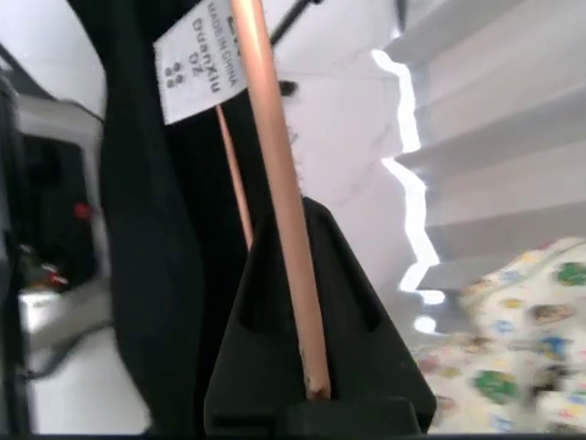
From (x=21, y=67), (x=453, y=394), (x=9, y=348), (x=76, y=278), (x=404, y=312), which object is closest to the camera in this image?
(x=9, y=348)

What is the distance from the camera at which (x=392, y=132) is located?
151.5cm

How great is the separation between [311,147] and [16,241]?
1.121 metres

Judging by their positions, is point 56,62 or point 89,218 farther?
point 56,62

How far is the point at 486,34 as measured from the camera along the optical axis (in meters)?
1.270

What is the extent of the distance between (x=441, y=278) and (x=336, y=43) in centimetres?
93.0

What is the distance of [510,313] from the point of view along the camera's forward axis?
60.6 cm

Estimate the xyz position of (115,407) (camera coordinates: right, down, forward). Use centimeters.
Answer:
(-45.1, 47.7, 96.6)

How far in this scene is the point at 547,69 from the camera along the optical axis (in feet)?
3.655

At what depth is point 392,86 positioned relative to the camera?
1.544 metres

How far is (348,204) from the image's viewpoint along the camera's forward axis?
1.389m

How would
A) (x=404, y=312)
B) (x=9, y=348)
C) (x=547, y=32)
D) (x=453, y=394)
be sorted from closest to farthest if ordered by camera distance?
(x=9, y=348) → (x=453, y=394) → (x=547, y=32) → (x=404, y=312)

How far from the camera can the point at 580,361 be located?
1.586 feet

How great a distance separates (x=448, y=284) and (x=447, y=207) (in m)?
0.277

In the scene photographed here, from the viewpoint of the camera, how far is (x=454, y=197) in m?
1.461

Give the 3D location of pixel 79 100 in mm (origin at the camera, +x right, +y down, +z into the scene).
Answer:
(-566, -317, 1004)

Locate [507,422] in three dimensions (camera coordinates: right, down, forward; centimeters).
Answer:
(26.3, 24.9, 50.6)

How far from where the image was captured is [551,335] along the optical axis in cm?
53.3

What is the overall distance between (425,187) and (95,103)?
117.3cm

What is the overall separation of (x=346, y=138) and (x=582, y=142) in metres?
0.660

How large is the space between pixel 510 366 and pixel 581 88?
0.837 m

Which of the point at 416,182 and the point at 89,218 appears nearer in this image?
the point at 89,218
